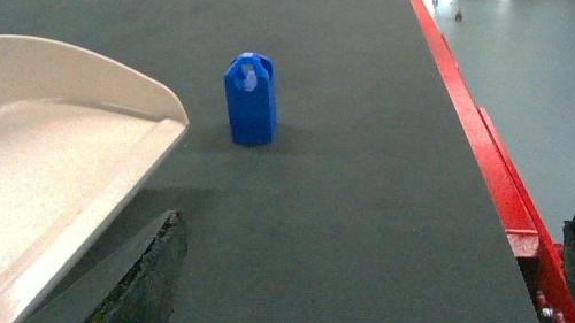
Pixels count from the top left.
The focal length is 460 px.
The gripper's remaining advance to be level with the tray located at (46, 172) is 20.3 cm.
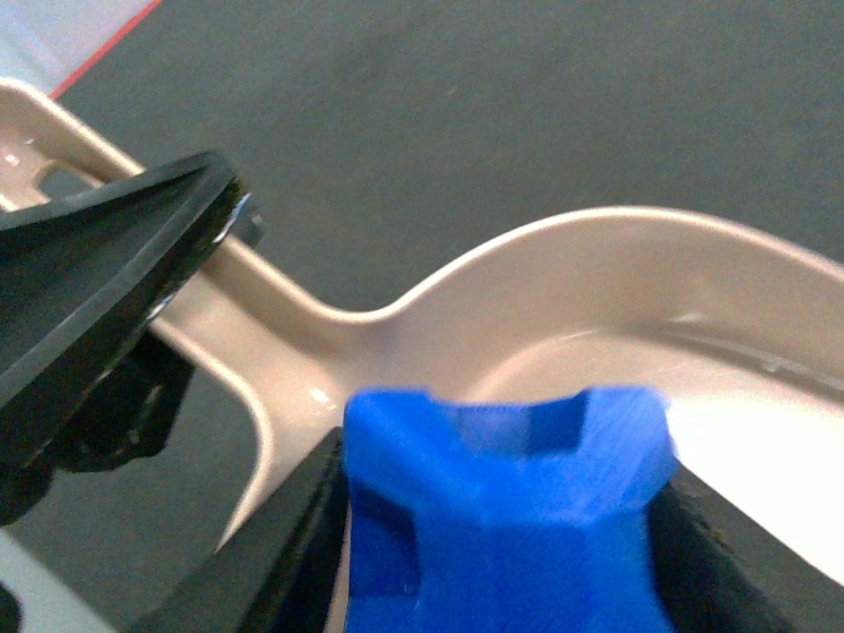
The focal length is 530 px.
The gripper's remaining advance to be level with the tray bowl located at (633, 303) is 7.3 cm.
